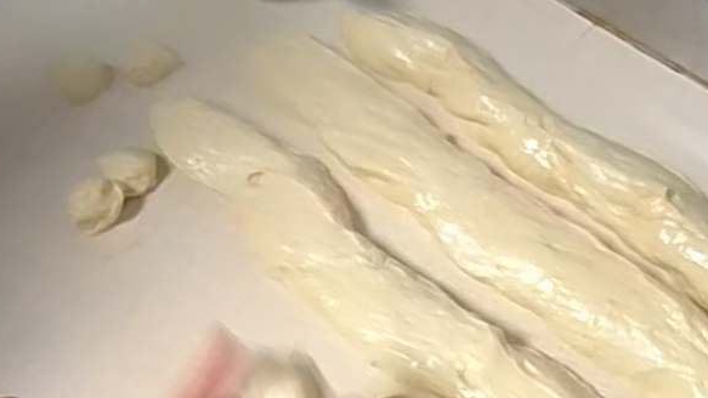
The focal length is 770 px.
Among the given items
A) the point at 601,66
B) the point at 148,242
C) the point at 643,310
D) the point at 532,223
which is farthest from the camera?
the point at 601,66

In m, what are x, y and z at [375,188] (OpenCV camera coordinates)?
(0.022, -0.009, 0.733)

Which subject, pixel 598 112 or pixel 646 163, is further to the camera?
pixel 598 112

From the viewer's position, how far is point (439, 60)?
0.80 m

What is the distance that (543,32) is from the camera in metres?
0.88

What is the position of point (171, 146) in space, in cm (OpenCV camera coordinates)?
(-17.0, -4.9, 77.0)

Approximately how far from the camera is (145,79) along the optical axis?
85.3 cm

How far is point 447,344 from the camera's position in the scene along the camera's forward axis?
0.61 meters

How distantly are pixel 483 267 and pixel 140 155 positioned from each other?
1.126ft

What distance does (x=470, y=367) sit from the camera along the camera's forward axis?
59.8 cm

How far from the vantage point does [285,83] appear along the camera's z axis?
0.81m

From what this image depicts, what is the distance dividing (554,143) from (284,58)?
293 millimetres

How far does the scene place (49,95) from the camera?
0.87 metres

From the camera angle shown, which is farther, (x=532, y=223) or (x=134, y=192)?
(x=134, y=192)

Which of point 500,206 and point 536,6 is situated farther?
point 536,6

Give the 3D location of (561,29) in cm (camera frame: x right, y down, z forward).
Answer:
(24.0, -19.6, 87.3)

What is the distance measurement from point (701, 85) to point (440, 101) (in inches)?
11.32

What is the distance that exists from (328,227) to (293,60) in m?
0.21

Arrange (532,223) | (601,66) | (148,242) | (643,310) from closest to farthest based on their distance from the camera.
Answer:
1. (643,310)
2. (532,223)
3. (148,242)
4. (601,66)

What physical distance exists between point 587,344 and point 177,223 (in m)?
0.39

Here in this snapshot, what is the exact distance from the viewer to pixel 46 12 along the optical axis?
2.988 feet

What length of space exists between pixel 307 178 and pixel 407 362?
20.3 cm

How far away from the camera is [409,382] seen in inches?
23.64
